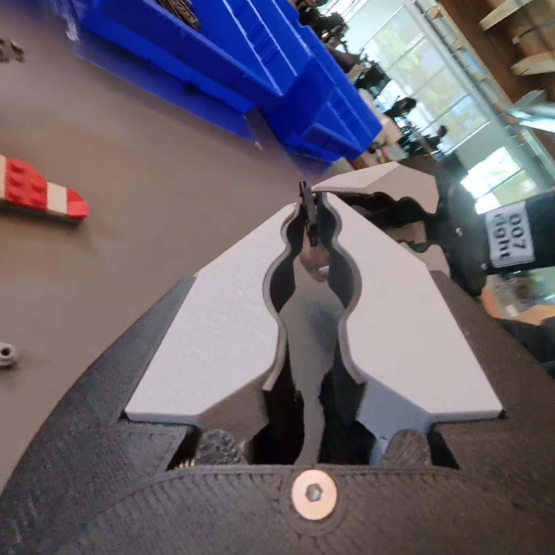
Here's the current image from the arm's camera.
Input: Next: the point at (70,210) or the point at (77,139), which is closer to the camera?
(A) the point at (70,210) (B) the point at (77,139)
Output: A
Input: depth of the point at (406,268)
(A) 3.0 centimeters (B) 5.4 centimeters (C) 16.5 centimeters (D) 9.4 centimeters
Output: D
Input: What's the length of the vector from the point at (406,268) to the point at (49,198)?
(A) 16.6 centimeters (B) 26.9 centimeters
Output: A
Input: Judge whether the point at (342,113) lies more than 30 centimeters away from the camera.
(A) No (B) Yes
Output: B
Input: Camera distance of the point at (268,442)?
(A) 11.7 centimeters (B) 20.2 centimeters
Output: B
